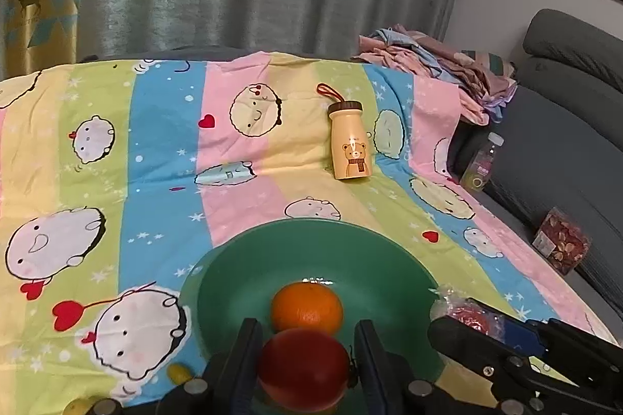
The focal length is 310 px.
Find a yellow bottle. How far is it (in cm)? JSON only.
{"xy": [351, 156], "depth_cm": 51.4}
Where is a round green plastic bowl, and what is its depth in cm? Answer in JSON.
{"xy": [380, 283], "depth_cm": 31.7}
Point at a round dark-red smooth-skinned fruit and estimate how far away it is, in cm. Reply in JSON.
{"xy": [304, 365], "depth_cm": 10.0}
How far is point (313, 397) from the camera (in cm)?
9.9
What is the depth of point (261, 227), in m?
0.288
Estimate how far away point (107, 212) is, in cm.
37.8
